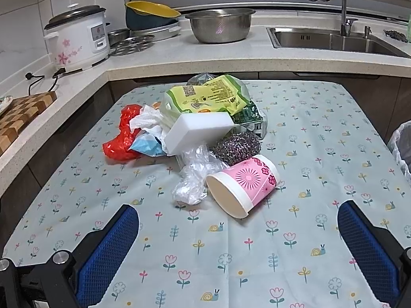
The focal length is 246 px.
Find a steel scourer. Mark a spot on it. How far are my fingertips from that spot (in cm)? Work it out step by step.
Where the fingertips would meet: at (235, 196), depth ≈ 13.1 cm
Steel scourer: at (235, 147), depth ≈ 38.9 cm
Ahead = object depth - fingertip depth = 38.9 - 13.1 = 25.8 cm
Right of the fingertips ≈ -0.1 cm
Down from the fingertips ≈ -1.1 cm
Total distance = √(ahead² + right² + down²) = √(25.8² + (-0.1)² + (-1.1)²) = 25.8 cm
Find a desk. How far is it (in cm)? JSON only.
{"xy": [235, 272], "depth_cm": 25.1}
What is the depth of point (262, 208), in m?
0.331
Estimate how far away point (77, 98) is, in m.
0.570
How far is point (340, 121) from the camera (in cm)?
50.7
